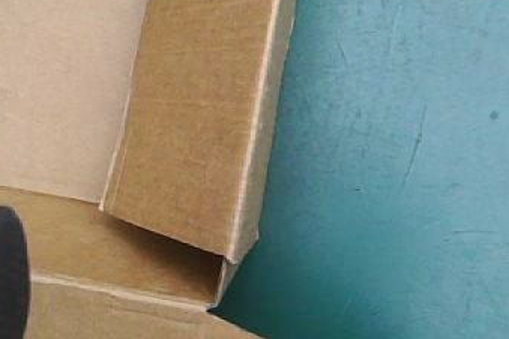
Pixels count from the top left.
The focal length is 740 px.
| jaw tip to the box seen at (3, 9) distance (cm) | 29 |
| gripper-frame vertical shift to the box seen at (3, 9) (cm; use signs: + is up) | -3 |
